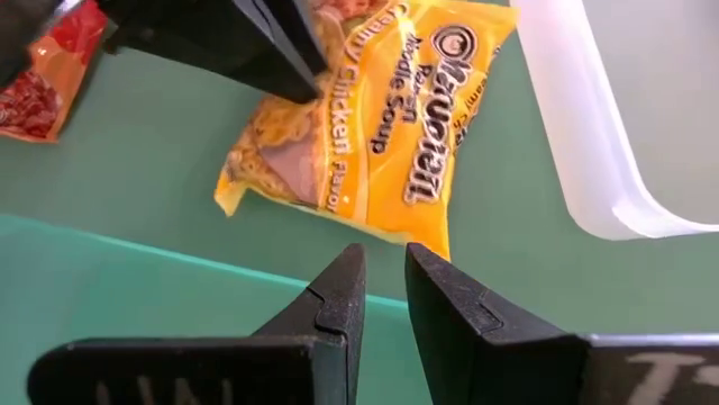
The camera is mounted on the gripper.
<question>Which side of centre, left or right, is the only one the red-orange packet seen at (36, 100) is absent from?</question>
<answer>Right</answer>
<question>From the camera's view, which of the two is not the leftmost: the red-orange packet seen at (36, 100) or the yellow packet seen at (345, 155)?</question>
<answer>The yellow packet</answer>
